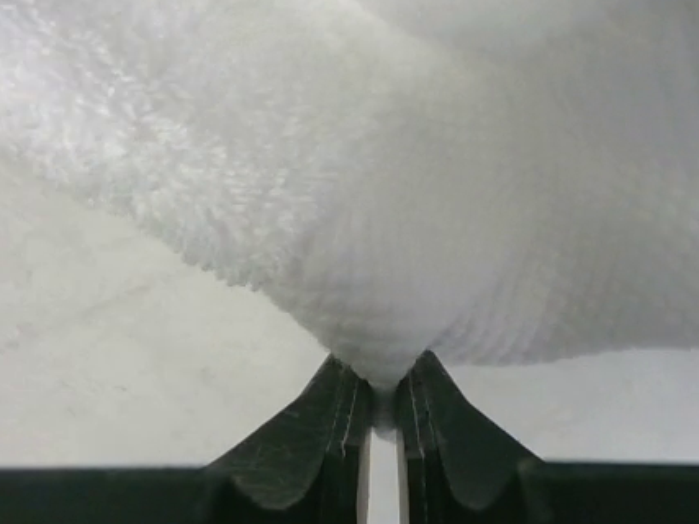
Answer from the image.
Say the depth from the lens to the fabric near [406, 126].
approx. 7.3 in
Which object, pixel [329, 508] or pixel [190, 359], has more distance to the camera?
pixel [190, 359]
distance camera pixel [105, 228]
approx. 7.7 in
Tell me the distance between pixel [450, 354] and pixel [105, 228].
approx. 4.7 in
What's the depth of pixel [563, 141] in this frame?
approx. 7.5 in
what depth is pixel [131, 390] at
approx. 9.1 in
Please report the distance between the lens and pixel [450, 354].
approx. 8.9 in
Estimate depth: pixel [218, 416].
approx. 9.5 in
